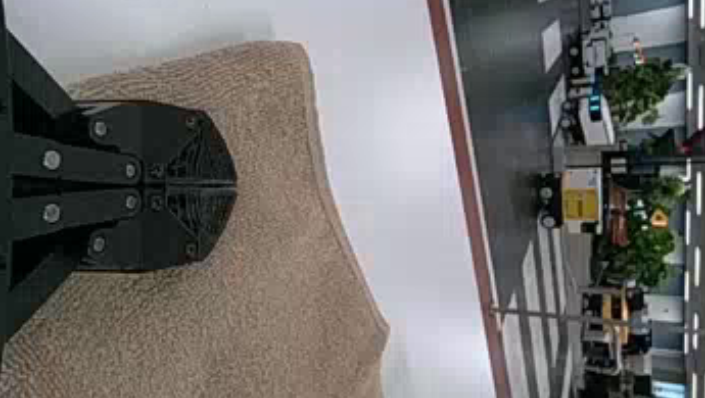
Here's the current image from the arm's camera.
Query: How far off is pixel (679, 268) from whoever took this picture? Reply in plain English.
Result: Somewhere near 6.720 m.
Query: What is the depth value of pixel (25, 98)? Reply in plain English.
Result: The depth is 0.130 m.
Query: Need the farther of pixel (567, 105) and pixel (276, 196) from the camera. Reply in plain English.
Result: It's pixel (567, 105).
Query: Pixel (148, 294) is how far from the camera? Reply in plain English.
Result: 0.187 m, roughly.
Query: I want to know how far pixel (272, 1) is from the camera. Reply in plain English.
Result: About 0.254 m.
